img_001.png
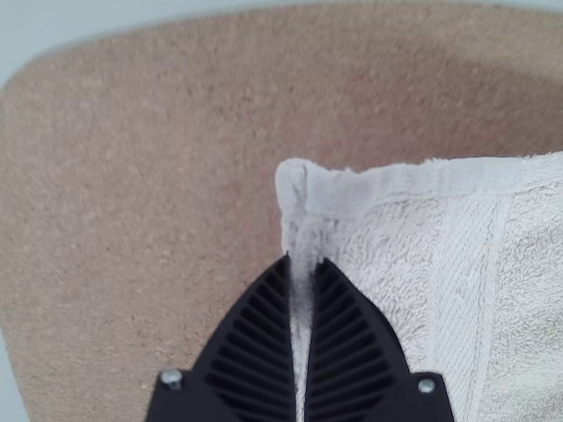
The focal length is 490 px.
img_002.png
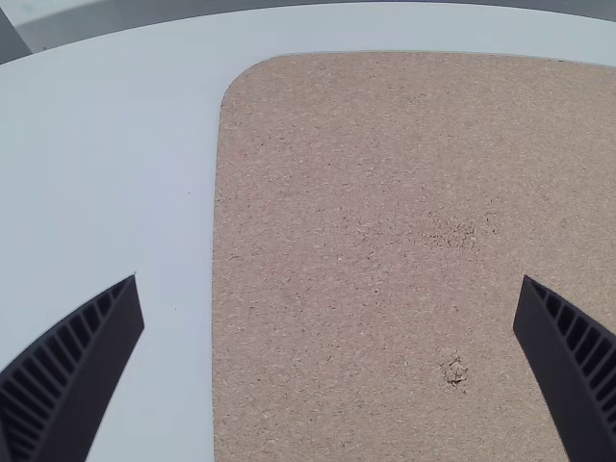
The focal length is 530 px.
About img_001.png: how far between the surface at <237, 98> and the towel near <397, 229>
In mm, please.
69

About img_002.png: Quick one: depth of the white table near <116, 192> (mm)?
287

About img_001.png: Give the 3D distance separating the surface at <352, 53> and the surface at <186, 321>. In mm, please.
112

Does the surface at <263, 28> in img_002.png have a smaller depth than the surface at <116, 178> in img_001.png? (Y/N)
N

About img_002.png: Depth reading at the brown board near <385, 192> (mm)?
280

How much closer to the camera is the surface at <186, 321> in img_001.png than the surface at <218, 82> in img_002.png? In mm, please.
140

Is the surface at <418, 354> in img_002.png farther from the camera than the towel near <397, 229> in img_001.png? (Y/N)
Y

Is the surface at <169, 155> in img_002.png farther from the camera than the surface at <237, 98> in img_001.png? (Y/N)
Y

